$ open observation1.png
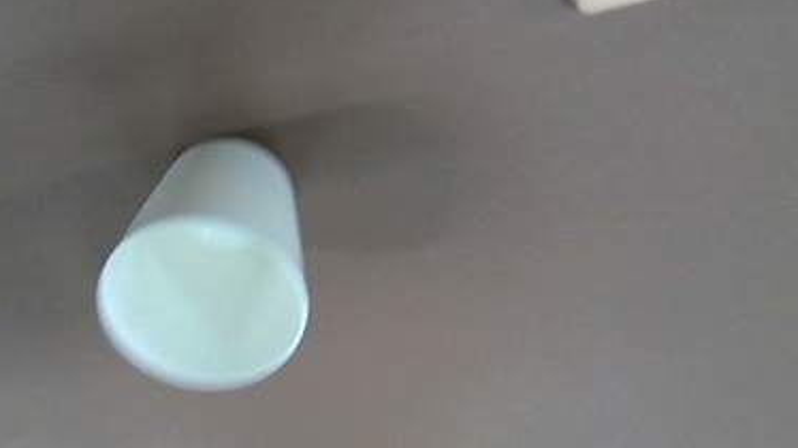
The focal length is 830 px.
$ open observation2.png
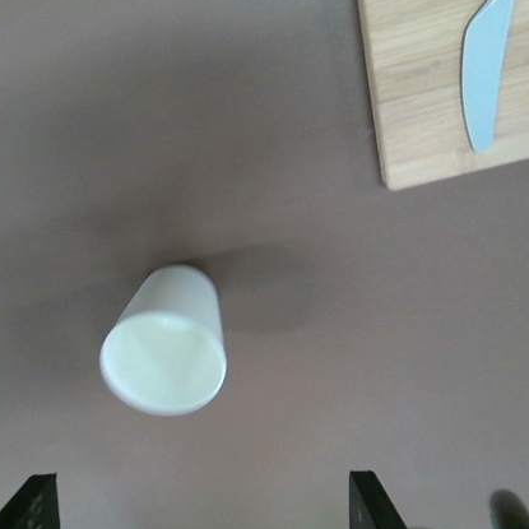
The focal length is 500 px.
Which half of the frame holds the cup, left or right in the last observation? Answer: left
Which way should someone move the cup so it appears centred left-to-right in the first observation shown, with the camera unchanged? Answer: right
